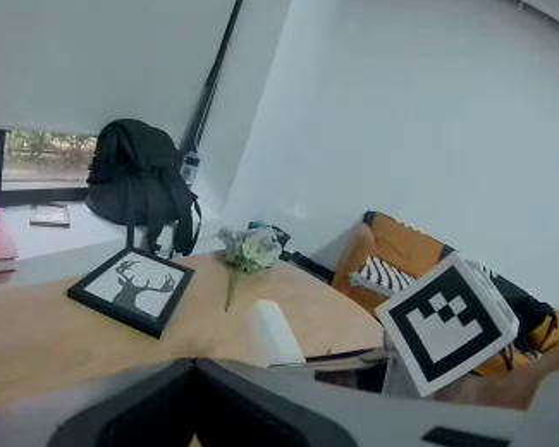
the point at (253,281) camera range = 58.2 centimeters.
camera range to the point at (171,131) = 100.8 centimeters.
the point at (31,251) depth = 37.4 centimeters.
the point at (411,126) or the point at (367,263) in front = The point at (367,263).
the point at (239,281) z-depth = 55.2 centimeters.
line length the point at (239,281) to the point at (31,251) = 46.5 centimeters.
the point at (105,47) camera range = 54.3 centimeters.
